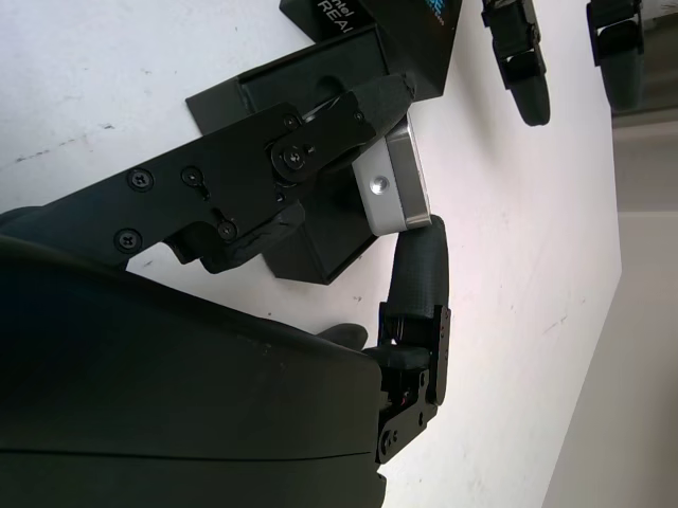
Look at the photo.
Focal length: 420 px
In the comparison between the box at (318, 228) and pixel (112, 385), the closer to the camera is pixel (112, 385).
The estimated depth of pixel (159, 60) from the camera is 158 mm.
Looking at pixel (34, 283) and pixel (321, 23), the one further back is pixel (321, 23).
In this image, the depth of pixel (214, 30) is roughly 173 mm.
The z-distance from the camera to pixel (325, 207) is 172 mm.
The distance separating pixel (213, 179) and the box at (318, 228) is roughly 92 mm.
